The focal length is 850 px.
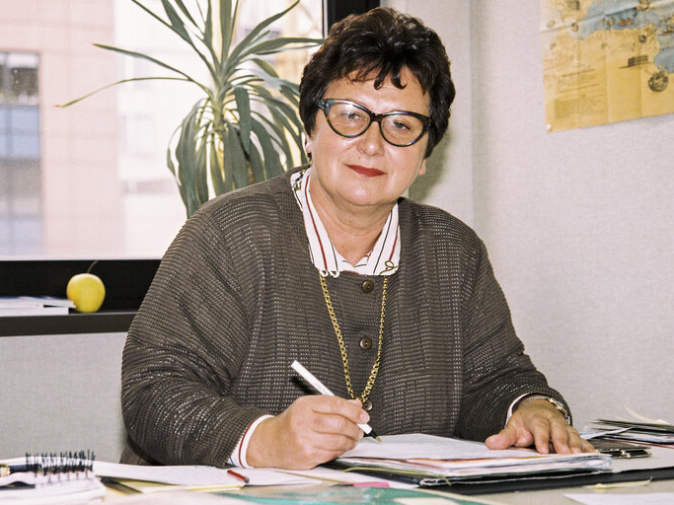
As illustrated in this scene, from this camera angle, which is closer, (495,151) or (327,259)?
(327,259)

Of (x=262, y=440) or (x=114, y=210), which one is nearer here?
(x=262, y=440)

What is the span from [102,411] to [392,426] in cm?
103

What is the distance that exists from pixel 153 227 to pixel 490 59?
3.53 ft

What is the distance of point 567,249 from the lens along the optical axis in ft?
6.86

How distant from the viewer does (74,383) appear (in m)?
2.21

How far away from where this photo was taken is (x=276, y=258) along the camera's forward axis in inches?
59.2

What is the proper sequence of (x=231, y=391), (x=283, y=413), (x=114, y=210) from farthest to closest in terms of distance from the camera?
(x=114, y=210) → (x=231, y=391) → (x=283, y=413)

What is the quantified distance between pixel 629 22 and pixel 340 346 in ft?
3.31

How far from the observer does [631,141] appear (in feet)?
6.23

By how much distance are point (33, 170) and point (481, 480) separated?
166cm

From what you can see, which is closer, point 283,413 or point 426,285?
point 283,413

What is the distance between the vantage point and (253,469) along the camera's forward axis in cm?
109

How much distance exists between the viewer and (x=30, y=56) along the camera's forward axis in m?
2.23

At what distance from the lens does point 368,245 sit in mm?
1668

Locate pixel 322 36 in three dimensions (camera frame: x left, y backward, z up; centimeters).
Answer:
(5, -259, 66)

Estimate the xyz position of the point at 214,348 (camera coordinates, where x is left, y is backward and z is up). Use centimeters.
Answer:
(20, -138, -16)

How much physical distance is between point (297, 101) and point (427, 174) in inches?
20.0

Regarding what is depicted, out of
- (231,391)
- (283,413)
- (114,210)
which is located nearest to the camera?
(283,413)

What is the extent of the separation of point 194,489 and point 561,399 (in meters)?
0.79

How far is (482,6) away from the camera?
246cm

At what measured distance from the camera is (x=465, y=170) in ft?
8.32

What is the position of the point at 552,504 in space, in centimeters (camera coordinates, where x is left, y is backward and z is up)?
(-22, -88, -26)
